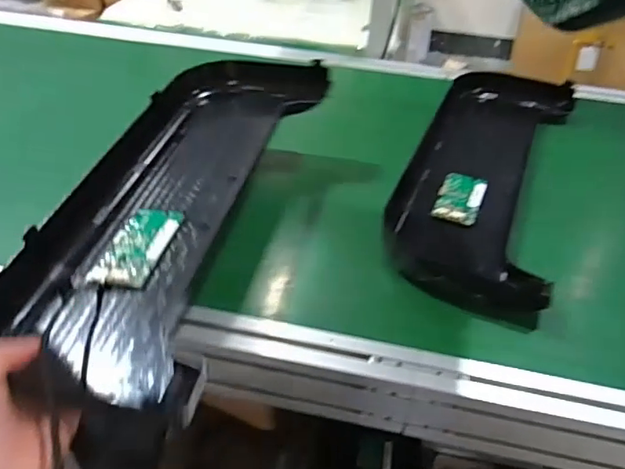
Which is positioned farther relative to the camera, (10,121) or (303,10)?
(10,121)

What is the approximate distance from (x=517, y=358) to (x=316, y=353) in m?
0.191

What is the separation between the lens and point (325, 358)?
50.2 cm

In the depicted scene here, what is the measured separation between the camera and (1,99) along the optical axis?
1.390 meters

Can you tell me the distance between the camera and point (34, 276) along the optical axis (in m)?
0.457

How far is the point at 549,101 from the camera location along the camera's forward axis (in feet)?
2.837

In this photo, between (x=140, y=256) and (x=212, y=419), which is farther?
(x=212, y=419)

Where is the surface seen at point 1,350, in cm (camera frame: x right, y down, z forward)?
(-20.3, 7.5, 36.3)

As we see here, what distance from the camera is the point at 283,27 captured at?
111.6 cm

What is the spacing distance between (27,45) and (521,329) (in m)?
1.337

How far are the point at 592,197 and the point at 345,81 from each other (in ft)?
1.442

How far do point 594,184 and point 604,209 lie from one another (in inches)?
1.90

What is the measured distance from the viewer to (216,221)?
0.522 metres

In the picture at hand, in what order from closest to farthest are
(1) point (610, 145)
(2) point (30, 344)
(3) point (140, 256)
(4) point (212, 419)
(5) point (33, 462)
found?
(5) point (33, 462) → (2) point (30, 344) → (3) point (140, 256) → (1) point (610, 145) → (4) point (212, 419)

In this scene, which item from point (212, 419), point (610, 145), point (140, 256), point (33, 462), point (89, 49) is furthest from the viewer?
point (89, 49)

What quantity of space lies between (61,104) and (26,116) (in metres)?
0.090

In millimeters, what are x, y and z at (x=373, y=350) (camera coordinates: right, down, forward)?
(57, 108, 504)

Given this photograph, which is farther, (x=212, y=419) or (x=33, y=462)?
(x=212, y=419)

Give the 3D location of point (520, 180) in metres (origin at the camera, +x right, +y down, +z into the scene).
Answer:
(0.273, -0.071, 0.702)

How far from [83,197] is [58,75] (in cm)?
105.5

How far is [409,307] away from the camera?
55.0 centimetres

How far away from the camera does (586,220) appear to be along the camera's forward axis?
0.850 m

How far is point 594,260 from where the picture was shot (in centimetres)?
81.9
